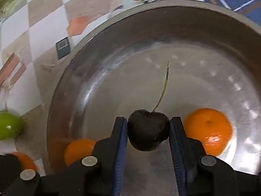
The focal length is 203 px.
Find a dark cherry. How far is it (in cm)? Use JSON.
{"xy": [148, 132], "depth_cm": 11.8}
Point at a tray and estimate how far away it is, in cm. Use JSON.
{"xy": [213, 56], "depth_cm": 18.2}
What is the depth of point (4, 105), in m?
0.23
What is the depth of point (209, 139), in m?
0.13
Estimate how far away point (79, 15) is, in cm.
24.3
